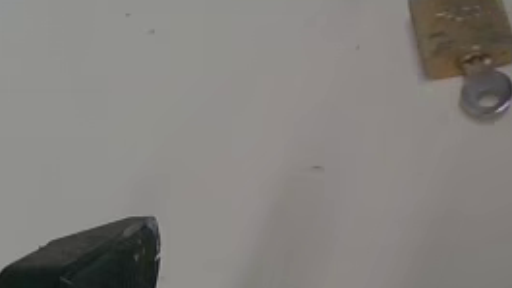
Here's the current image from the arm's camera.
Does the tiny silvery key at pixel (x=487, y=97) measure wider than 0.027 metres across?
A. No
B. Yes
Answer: A. No
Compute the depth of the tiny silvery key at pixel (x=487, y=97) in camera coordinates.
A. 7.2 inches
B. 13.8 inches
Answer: A. 7.2 inches
